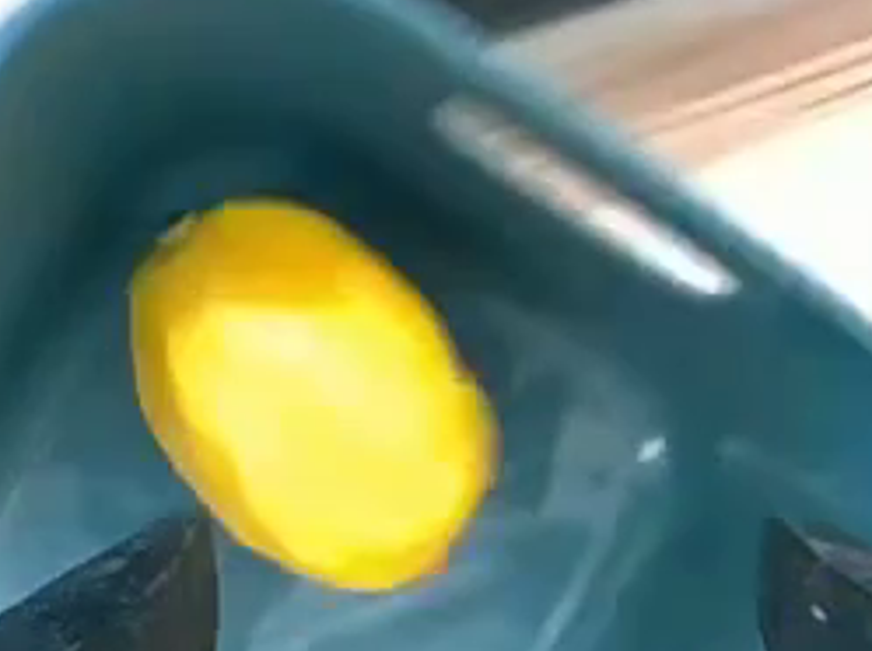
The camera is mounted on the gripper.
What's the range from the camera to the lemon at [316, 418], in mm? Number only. 168
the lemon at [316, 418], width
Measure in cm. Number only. 4.6
